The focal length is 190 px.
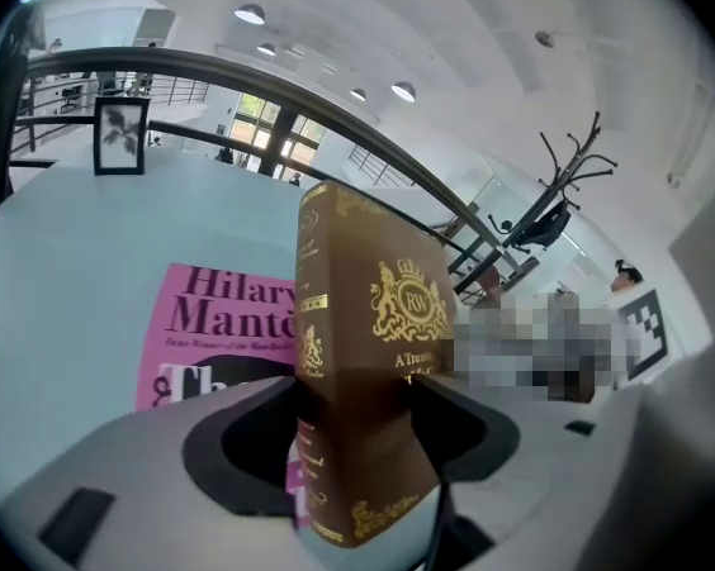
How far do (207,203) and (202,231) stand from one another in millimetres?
89

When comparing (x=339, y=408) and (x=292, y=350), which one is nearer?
(x=339, y=408)

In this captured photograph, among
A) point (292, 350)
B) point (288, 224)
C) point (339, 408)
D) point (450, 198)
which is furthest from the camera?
point (450, 198)

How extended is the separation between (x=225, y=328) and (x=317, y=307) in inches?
4.56

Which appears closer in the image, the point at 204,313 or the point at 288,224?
the point at 204,313

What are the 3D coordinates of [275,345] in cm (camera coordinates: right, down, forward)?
(-8.0, 5.9, 17.4)

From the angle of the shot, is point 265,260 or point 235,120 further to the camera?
point 235,120

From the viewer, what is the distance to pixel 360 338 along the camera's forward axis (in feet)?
0.349

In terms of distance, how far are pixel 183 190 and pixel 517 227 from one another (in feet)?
3.616

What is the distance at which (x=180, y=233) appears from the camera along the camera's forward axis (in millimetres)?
211

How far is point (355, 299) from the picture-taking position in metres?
0.110

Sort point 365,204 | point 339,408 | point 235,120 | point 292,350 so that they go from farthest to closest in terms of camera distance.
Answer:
point 235,120
point 292,350
point 365,204
point 339,408

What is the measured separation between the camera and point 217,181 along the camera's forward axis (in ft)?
1.111

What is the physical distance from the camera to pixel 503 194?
11.972 feet

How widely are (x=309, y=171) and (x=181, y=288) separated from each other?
647mm

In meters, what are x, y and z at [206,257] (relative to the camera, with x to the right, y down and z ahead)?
(-0.208, -0.038, 0.218)

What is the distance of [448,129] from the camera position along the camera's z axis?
3.163 metres

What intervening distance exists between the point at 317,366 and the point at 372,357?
1.25 inches

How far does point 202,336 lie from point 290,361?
0.085 m

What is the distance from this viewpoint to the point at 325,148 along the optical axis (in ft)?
18.758

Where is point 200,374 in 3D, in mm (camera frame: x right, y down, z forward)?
(-124, 72, 118)

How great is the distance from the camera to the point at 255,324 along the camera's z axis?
0.572 ft

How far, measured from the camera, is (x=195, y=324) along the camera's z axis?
138mm
